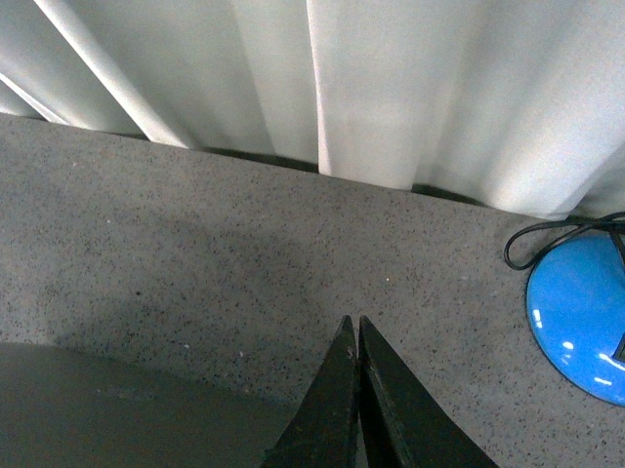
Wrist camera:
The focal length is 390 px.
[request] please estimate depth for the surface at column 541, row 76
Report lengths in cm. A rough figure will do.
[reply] ~25cm.
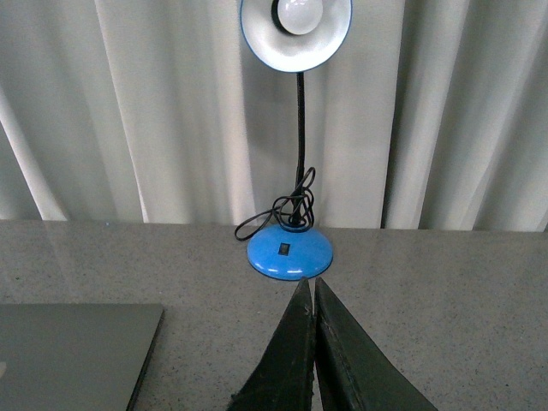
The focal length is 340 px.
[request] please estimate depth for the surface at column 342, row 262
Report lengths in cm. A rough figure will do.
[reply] ~55cm.
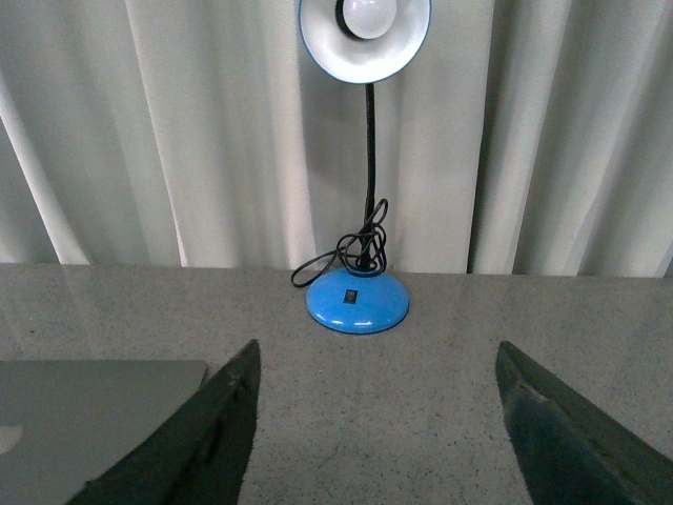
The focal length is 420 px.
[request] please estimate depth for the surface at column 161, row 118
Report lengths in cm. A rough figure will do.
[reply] ~53cm.
